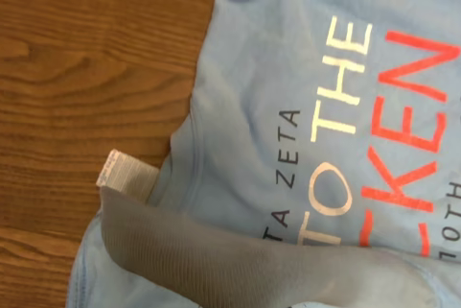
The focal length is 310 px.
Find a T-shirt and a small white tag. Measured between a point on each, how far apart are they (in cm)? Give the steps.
T-shirt: at (362, 138), depth ≈ 22.8 cm
Small white tag: at (128, 176), depth ≈ 20.9 cm
Gap in the image plane ≈ 16.6 cm
Depth gap = 22.8 - 20.9 = 1.9 cm
Straight-line distance = sqrt(gap in the image plane^2 + depth gap^2) = sqrt(16.6^2 + 1.9^2) = 16.7 cm
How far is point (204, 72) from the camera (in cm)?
21.8
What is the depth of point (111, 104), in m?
0.211
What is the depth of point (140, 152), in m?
0.211
